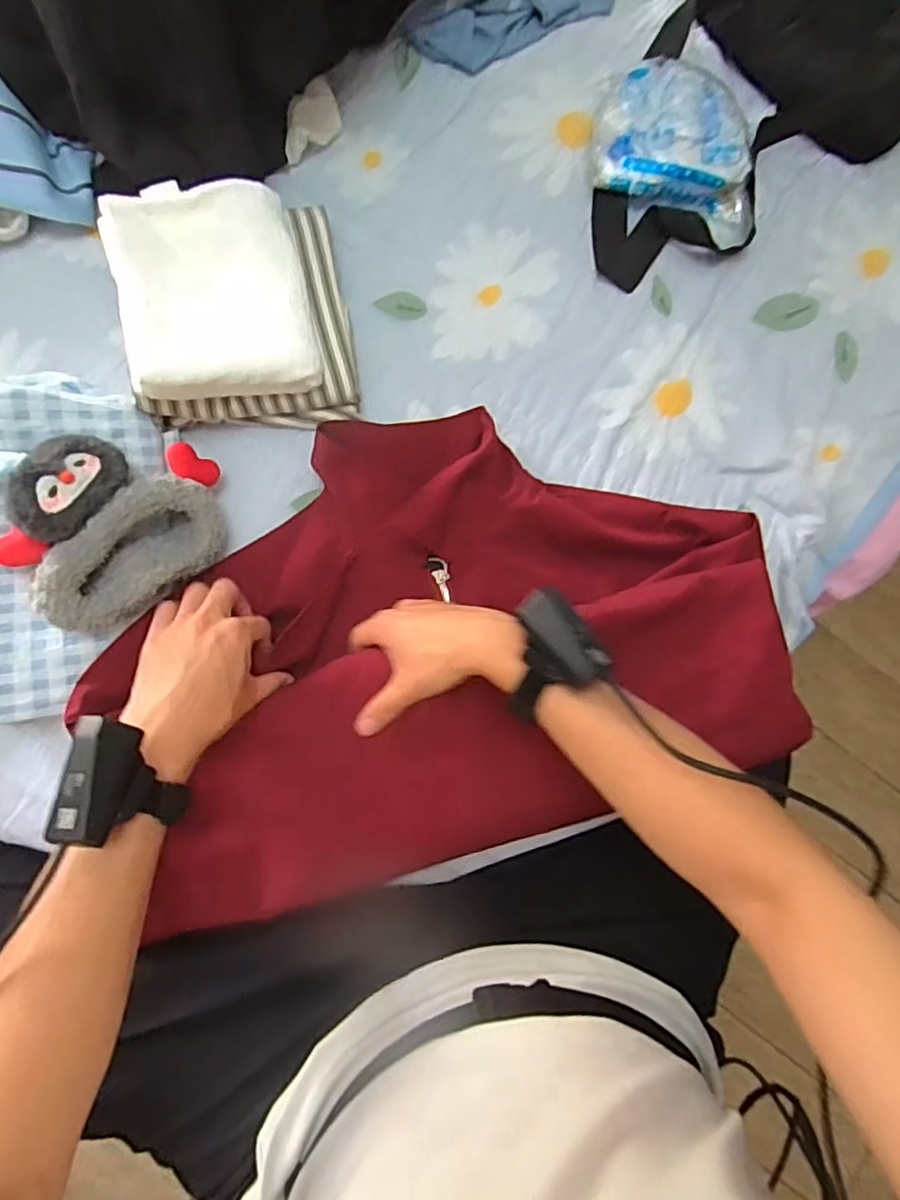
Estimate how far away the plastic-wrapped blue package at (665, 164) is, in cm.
65.5
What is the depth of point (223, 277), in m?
0.51
